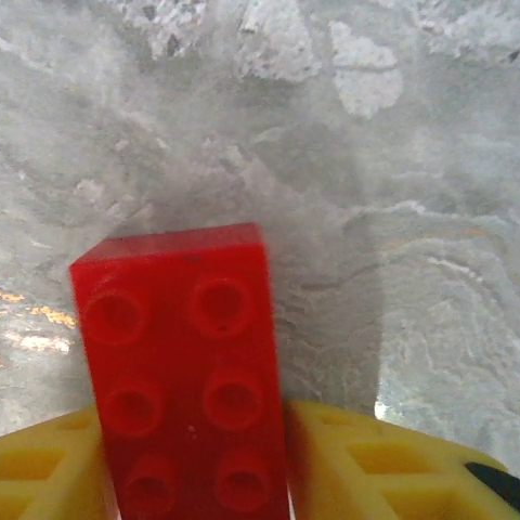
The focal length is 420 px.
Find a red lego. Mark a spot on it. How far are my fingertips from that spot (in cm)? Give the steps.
Where the fingertips would meet: pixel (206, 420), depth ≈ 9.3 cm
Red lego: pixel (174, 309), depth ≈ 6.8 cm
Ahead = object depth - fingertip depth = 6.8 - 9.3 = -2.5 cm
Right of the fingertips ≈ -0.5 cm
Down from the fingertips ≈ -2.8 cm
Total distance = √(ahead² + right² + down²) = √((-2.5)² + (-0.5)² + (-2.8)²) = 3.8 cm
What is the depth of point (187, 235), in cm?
7.8
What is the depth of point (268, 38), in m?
0.073
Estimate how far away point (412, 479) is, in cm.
5.9
